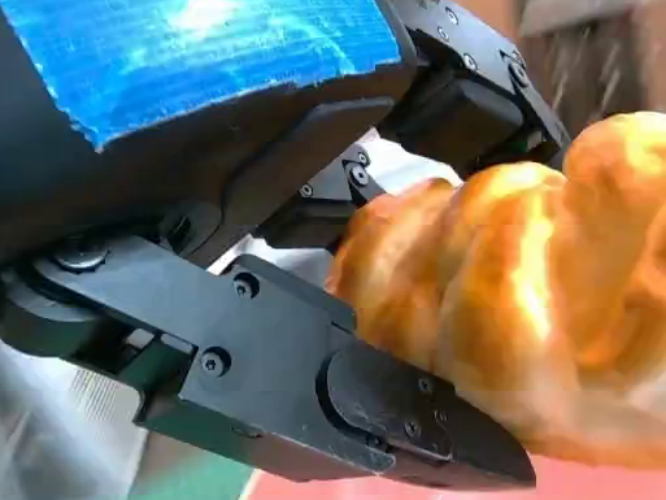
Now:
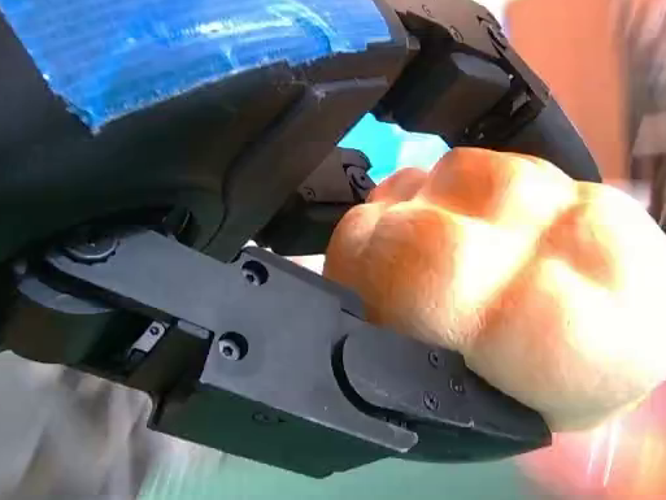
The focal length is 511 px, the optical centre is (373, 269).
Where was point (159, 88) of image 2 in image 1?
moved
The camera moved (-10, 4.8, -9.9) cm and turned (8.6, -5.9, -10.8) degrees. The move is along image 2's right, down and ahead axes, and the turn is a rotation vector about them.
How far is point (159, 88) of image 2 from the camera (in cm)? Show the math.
Same point in image 1: it moved, so can't triangulate
Estimated depth ≈ 5.5 cm
